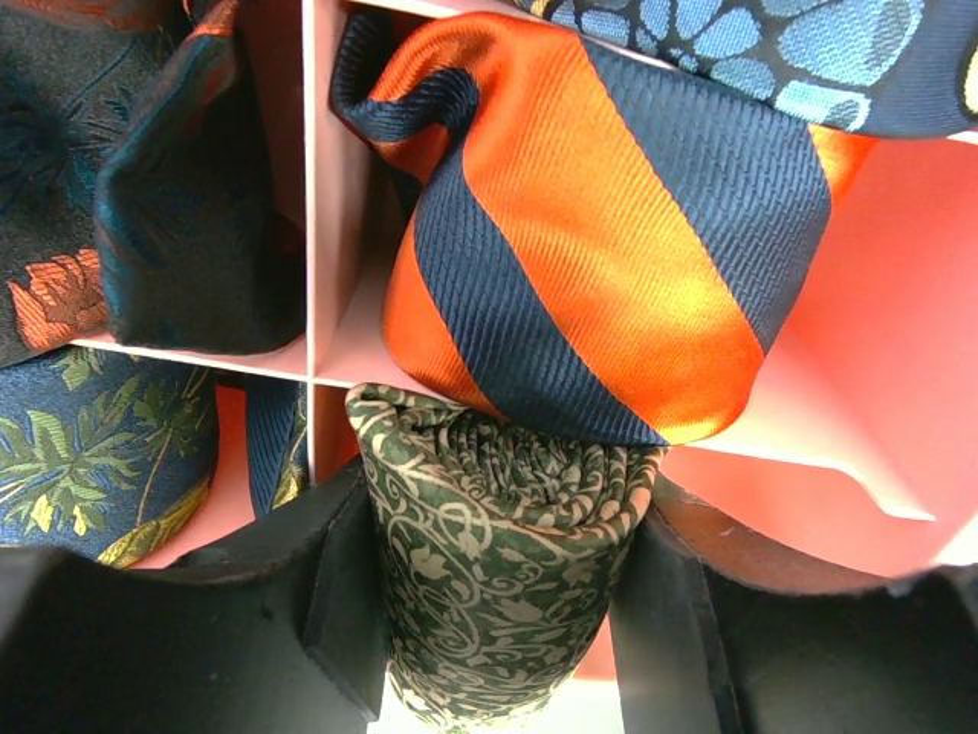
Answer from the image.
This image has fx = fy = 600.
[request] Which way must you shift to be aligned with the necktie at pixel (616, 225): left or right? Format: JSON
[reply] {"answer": "right"}
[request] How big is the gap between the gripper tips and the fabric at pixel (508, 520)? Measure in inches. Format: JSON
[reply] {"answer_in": 2.7}
